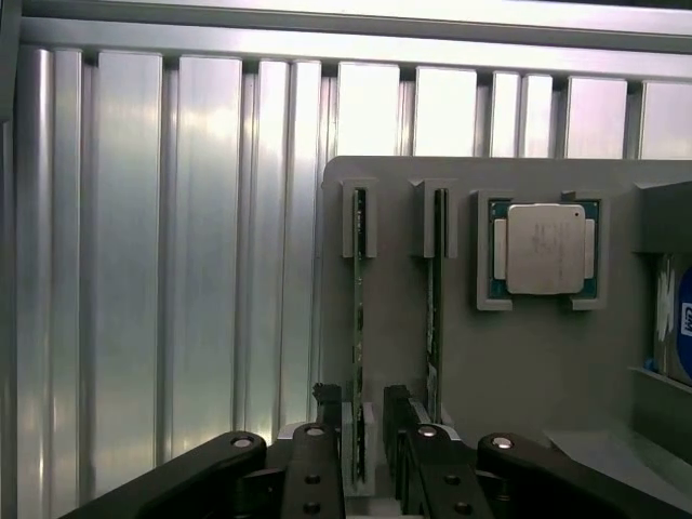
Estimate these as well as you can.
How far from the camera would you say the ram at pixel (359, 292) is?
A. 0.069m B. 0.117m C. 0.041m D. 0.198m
D
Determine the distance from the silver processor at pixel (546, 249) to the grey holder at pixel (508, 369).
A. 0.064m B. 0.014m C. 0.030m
A
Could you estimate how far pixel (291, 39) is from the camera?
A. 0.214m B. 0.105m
A
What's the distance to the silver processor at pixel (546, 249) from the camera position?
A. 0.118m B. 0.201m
B
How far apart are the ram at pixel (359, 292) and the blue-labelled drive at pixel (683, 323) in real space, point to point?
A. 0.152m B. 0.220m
A
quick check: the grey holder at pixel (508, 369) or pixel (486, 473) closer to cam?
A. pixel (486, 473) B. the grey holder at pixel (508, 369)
A
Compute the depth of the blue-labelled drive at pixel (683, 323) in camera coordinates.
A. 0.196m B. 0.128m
A
